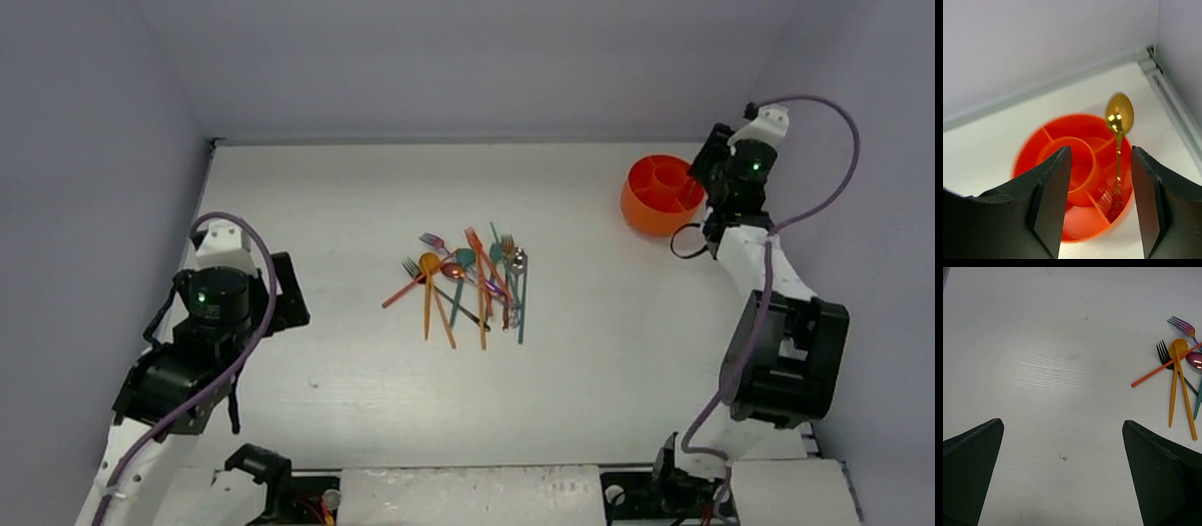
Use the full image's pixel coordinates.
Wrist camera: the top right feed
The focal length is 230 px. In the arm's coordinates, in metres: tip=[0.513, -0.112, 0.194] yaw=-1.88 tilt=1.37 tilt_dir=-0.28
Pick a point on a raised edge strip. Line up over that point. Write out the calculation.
Raised edge strip: at (1189, 126)
Where the gripper would land: (1117, 193)
Gap right in the picture ≈ 0.118 m
Gap up in the picture ≈ 0.121 m
Picture right, in the arm's axes = (cos(yaw), sin(yaw)) = (cos(-1.88), sin(-1.88)) = (-0.304, -0.953)
Picture up, in the arm's axes = (-sin(yaw), cos(yaw)) = (0.953, -0.304)
Move = gap right × picture right + gap up × picture up = 0.118 × (-0.304, -0.953) + 0.121 × (0.953, -0.304) = (0.079, -0.149) m
Goal = tip + move = (0.513, -0.112) + (0.079, -0.149) = (0.592, -0.261) m
Distance to move = √(0.079² + (-0.149)²) = 0.169 m
Lined up before moving (within 0.02 m)? 0.169 ≥ 0.02, so no
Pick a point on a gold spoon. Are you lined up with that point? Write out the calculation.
Gold spoon: at (1119, 117)
Where the gripper would land: (1117, 193)
Gap right in the picture ≈ 0.010 m
Gap up in the picture ≈ 0.071 m
Picture right, in the arm's axes = (cos(yaw), sin(yaw)) = (cos(-1.88), sin(-1.88)) = (-0.304, -0.953)
Picture up, in the arm's axes = (-sin(yaw), cos(yaw)) = (0.953, -0.304)
Move = gap right × picture right + gap up × picture up = 0.010 × (-0.304, -0.953) + 0.071 × (0.953, -0.304) = (0.065, -0.031) m
Goal = tip + move = (0.513, -0.112) + (0.065, -0.031) = (0.578, -0.143) m
Distance to move = √(0.065² + (-0.031)²) = 0.072 m
Lined up (within 0.02 m)? 0.072 ≥ 0.02, so no
